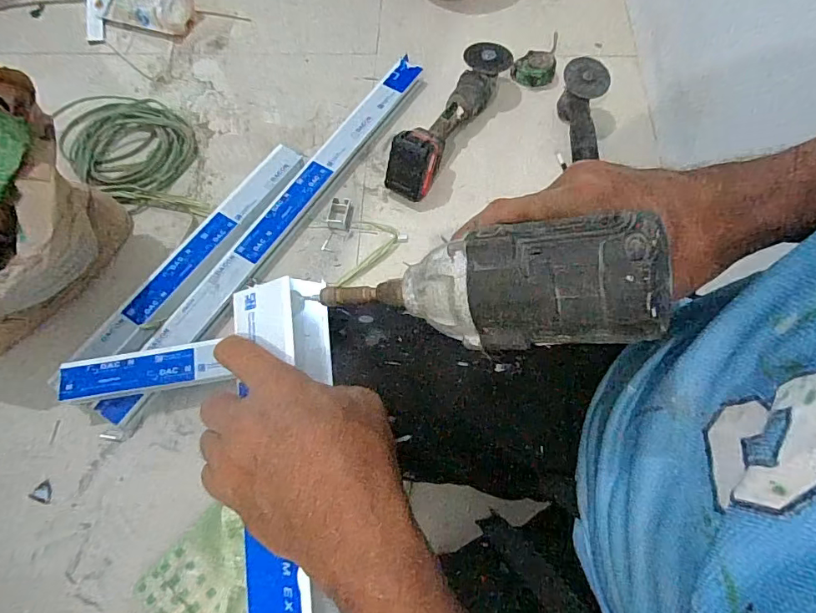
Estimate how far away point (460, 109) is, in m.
0.897
